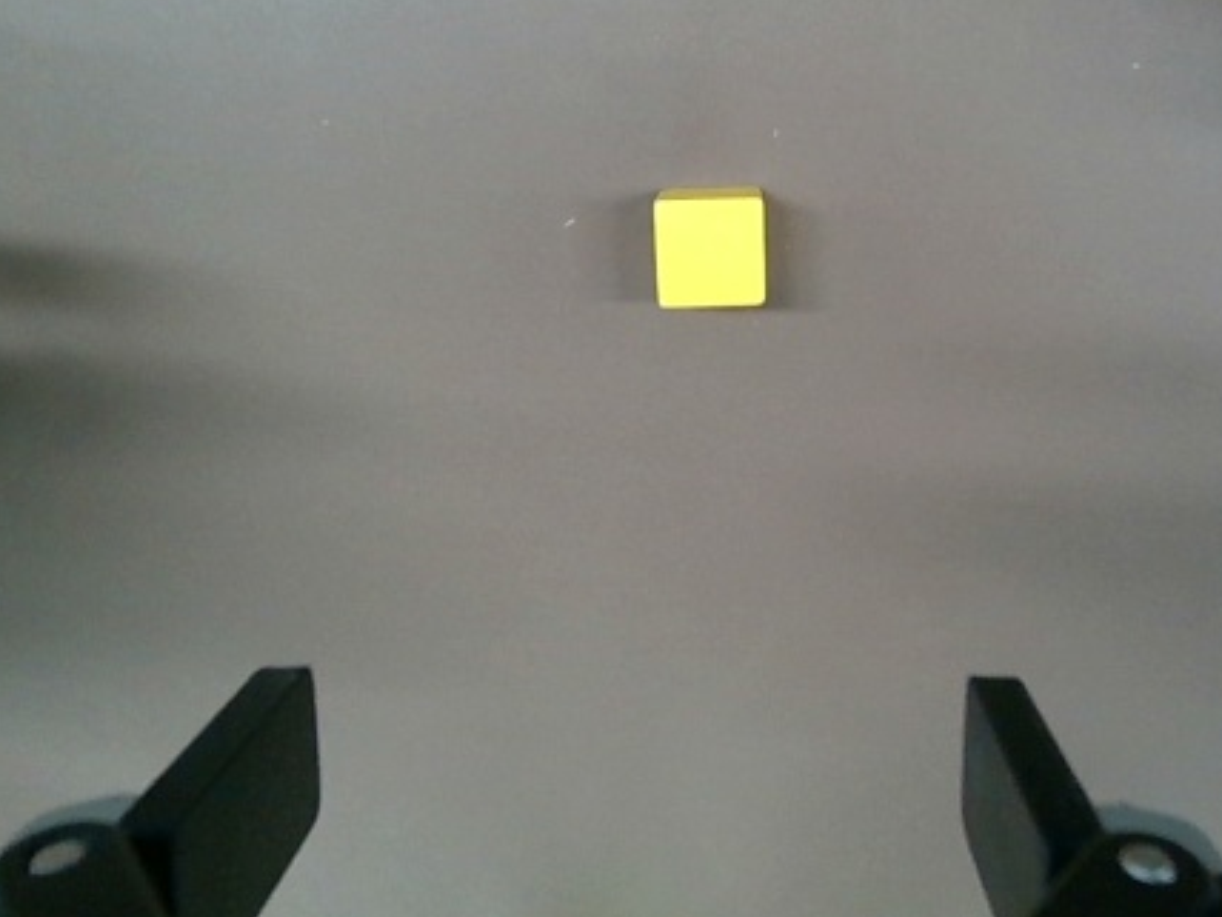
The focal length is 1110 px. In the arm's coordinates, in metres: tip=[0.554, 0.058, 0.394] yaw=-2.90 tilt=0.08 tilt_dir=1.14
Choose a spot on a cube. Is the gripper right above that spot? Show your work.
Cube: pixel (712, 249)
Where the gripper would land: (732, 294)
Error right in the picture ≈ -0.009 m
Error up in the picture ≈ 0.021 m
Picture right, in the arm's axes = (cos(yaw), sin(yaw)) = (cos(-2.90), sin(-2.90)) = (-0.971, -0.239)
Picture up, in the arm's axes = (-sin(yaw), cos(yaw)) = (0.239, -0.971)
Move = error right × picture right + error up × picture up = -0.009 × (-0.971, -0.239) + 0.021 × (0.239, -0.971) = (0.014, -0.018) m
New position = tip + move = (0.554, 0.058) + (0.014, -0.018) = (0.568, 0.040) m
Distance to move = √(0.014² + (-0.018)²) = 0.023 m
Lined up (within 0.02 m)? 0.023 ≥ 0.02, so no
